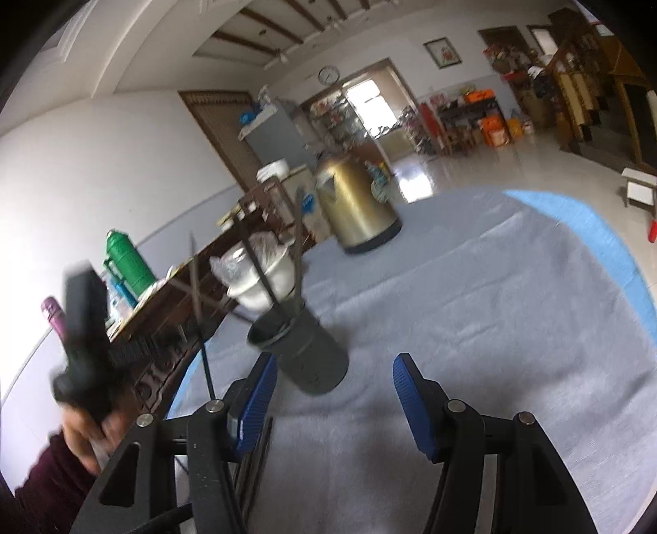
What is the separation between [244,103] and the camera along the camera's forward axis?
2.837 m

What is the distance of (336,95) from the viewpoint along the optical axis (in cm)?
352.0

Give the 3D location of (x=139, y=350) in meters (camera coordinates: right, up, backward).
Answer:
(-0.140, -0.044, -0.140)

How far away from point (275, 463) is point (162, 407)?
0.453 metres

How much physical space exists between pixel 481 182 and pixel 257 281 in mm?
2448

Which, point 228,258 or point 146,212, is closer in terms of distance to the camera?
point 228,258

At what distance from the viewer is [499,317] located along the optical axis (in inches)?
9.02

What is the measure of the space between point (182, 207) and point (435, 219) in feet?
6.566

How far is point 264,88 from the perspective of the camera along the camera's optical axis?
7.288 ft

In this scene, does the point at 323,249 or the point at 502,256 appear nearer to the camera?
the point at 502,256

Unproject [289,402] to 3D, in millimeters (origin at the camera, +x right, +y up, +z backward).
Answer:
(-56, -147, -303)

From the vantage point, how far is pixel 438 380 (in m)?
0.220

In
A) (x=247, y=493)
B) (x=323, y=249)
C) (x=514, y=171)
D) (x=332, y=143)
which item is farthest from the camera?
(x=332, y=143)

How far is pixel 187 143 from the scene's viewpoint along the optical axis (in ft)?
6.135

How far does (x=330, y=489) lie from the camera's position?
6.97 inches

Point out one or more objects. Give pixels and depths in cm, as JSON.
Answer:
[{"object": "dark metal holder cup", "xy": [304, 353], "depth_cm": 26.1}, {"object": "grey tablecloth", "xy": [472, 329], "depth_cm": 24.1}]

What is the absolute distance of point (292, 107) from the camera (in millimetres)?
2601

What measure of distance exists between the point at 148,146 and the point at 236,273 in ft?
6.746
